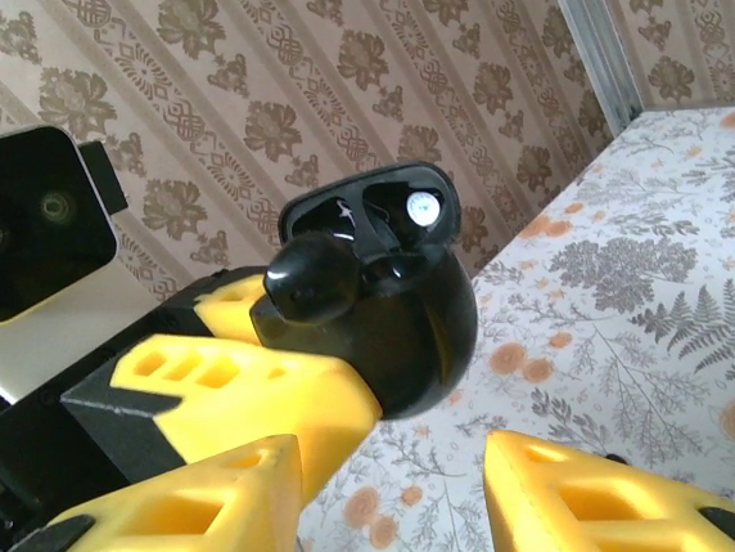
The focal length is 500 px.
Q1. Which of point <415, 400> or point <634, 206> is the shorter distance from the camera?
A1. point <415, 400>

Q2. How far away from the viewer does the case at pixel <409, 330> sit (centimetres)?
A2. about 8.7cm

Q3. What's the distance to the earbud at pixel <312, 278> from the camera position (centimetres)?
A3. about 8.2cm

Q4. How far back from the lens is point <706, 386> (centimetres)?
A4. about 36.6cm

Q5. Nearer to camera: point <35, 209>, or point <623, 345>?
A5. point <35, 209>

